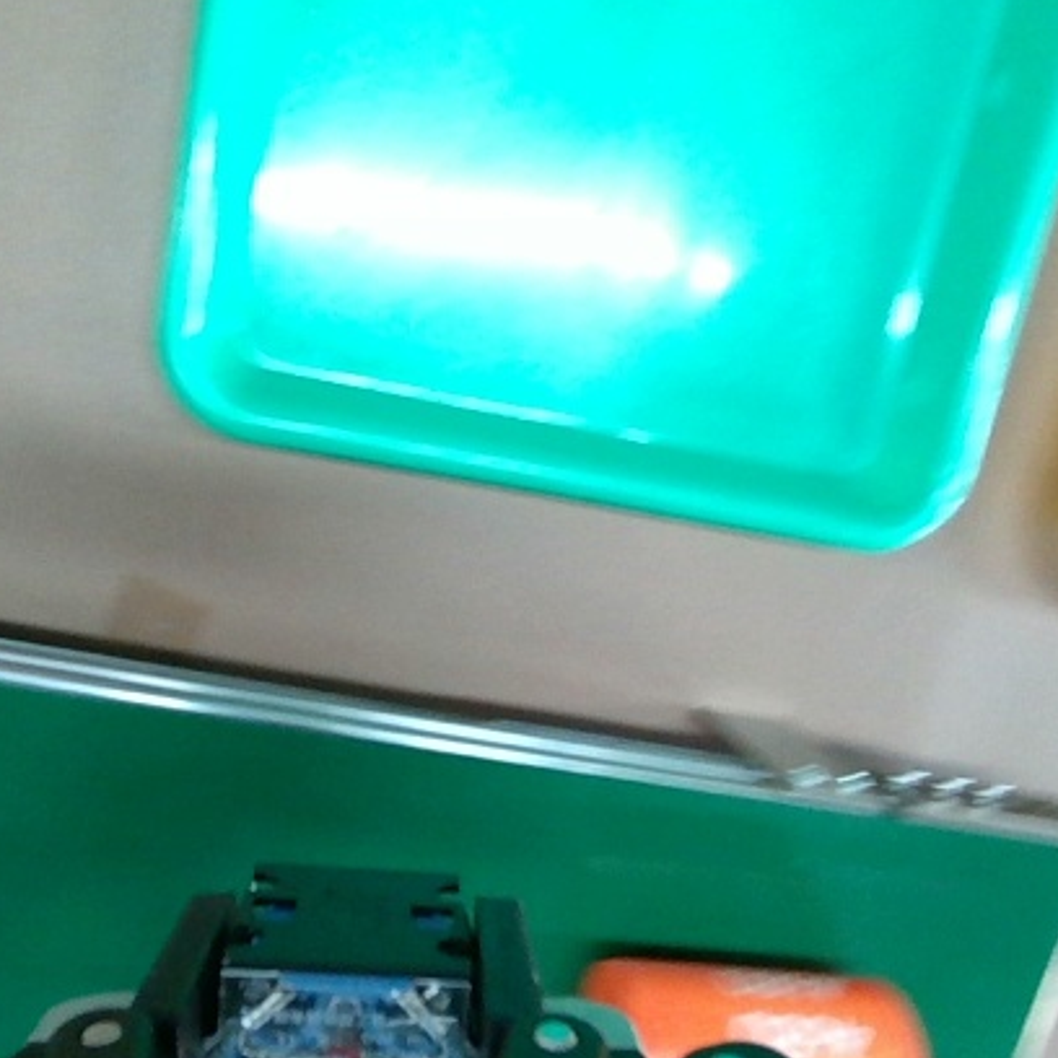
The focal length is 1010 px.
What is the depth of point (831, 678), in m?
0.355
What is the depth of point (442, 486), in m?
0.327
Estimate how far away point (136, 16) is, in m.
0.285
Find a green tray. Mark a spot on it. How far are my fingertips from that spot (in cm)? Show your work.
Where the fingertips would meet: pixel (360, 958), depth: about 16.4 cm
Green tray: pixel (665, 239), depth: about 31.3 cm
Forward = object depth - fingertip depth = 31.3 - 16.4 = 14.9 cm
Right of the fingertips: about 8.5 cm
Down from the fingertips: about -17.0 cm
Straight-line distance = sqrt(forward^2 + right^2 + down^2) = sqrt(14.9^2 + 8.5^2 + (-17.0)^2) = 24.2 cm
